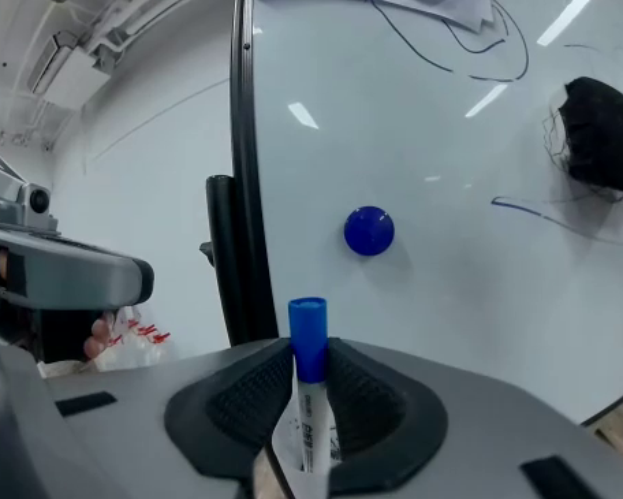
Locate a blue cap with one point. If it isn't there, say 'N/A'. <308, 331>
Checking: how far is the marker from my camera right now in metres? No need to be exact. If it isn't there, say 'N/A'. It's about 0.10 m away.
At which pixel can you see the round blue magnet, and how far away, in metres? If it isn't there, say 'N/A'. <369, 233>, 0.12 m
